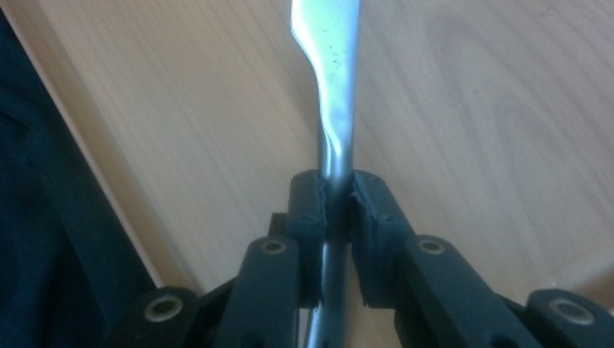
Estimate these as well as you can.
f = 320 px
nearest to cam (point (226,58)|the knife at (333,93))	The knife at (333,93)
camera depth of point (39,61)	14.2 cm
lens-to-point (451,112) distance	12.0 cm
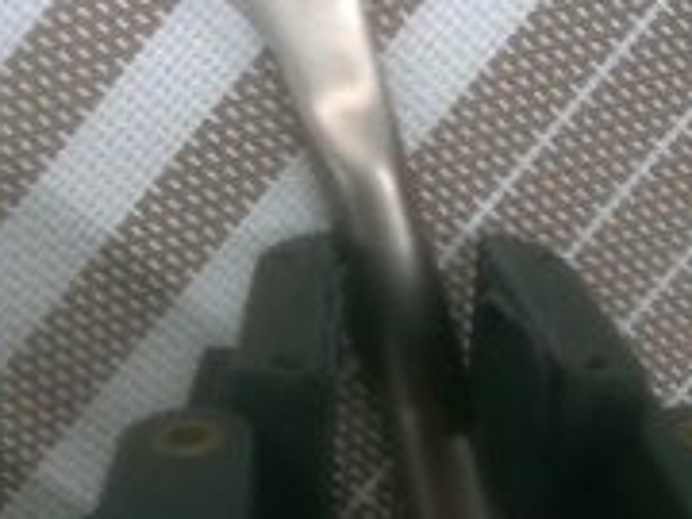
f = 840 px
camera depth of the metal utensil at (317,17)	10.6 cm
lens-to-point (436,21) distance	11.2 cm
